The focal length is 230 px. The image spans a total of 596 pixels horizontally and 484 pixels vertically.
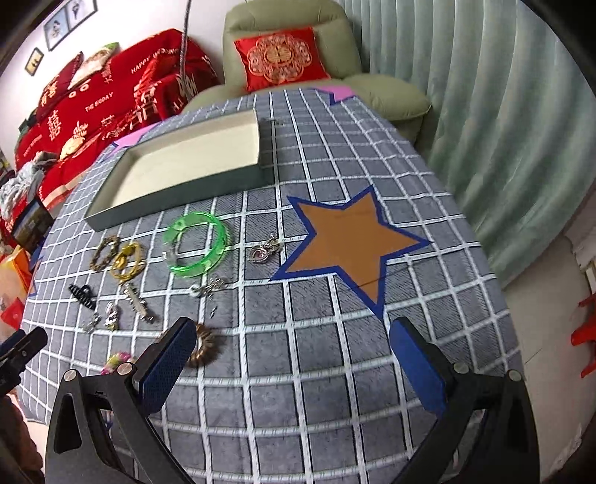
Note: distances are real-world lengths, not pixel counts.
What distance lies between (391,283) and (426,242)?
2.63 inches

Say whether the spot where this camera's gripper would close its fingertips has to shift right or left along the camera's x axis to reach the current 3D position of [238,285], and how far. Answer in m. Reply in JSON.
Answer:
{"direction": "left", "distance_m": 0.049}

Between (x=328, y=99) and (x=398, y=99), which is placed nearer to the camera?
(x=328, y=99)

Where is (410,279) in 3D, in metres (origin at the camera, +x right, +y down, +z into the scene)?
(0.110, 0.023, 0.191)

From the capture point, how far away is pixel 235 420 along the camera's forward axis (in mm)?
138

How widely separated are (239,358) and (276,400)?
1.77 inches

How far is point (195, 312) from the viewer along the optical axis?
19.1 centimetres

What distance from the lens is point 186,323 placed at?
95 millimetres

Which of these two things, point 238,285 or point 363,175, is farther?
point 363,175

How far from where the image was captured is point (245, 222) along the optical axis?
9.52 inches

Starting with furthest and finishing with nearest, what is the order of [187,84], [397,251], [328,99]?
1. [187,84]
2. [328,99]
3. [397,251]

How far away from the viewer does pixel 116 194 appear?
314 mm

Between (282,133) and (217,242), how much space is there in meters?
0.242

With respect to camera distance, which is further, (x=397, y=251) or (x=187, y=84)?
(x=187, y=84)

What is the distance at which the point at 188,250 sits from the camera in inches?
9.05

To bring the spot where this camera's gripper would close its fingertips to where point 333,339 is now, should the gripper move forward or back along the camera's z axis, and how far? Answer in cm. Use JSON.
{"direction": "forward", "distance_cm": 4.1}

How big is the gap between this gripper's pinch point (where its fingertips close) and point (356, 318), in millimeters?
72

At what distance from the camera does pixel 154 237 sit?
0.809 ft

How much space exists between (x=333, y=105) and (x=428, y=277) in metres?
0.422

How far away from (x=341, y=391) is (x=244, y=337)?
0.088 meters

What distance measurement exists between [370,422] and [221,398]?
0.117m

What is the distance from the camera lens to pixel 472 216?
2.029ft

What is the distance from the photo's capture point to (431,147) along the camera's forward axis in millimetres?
736

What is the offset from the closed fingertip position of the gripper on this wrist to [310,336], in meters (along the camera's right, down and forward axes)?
(0.014, 0.028, 0.044)

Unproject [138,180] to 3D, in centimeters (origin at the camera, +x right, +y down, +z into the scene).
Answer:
(-27.1, -13.1, 32.4)

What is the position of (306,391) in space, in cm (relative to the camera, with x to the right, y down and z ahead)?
(1.1, 10.2, 14.9)

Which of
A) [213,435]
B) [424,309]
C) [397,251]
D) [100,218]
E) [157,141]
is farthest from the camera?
[157,141]
